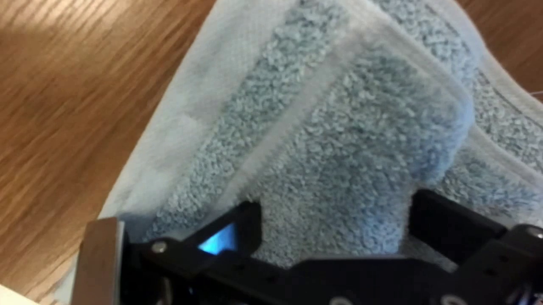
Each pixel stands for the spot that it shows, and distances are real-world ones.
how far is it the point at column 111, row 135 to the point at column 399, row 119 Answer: 11.2cm
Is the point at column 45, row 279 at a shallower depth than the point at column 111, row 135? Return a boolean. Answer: false
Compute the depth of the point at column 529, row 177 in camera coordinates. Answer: 13.2cm
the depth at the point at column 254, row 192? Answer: 13.2cm
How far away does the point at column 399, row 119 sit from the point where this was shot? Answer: 12.1cm
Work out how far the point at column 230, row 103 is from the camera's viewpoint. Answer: 12.1cm
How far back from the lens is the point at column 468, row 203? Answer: 13.5cm
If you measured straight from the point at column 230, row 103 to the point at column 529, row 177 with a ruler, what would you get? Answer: 12.9cm
